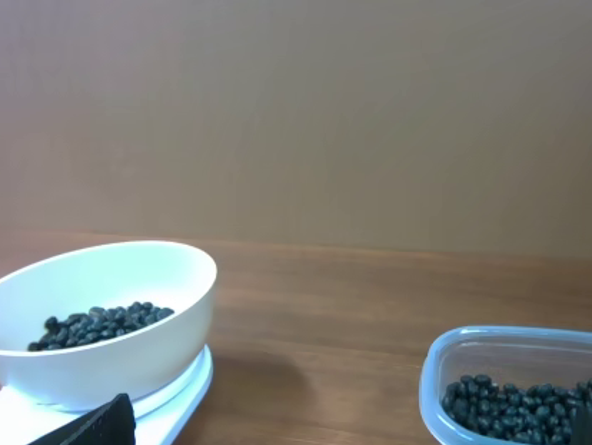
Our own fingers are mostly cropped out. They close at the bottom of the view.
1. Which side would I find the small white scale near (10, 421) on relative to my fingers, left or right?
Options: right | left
left
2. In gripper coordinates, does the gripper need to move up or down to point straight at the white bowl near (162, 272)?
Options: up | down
down
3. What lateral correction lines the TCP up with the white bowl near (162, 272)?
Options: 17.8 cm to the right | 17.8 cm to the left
17.8 cm to the left
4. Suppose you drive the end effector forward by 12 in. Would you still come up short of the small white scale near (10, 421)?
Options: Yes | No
No
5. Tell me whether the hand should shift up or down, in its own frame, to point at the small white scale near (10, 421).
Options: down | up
down
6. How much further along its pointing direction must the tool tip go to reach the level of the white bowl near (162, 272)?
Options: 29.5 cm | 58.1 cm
29.5 cm
